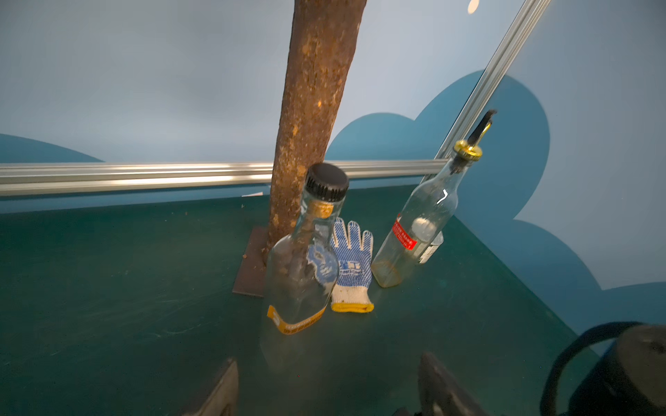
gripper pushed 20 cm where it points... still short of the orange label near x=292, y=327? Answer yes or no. No
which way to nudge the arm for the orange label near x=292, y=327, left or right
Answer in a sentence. Aligning the TCP with the orange label near x=292, y=327 requires a shift to the left.
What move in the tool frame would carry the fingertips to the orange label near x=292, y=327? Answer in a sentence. In the end effector's own frame, reaching the orange label near x=292, y=327 takes a move of 3.3 cm left, 8.9 cm down and 9.3 cm forward.
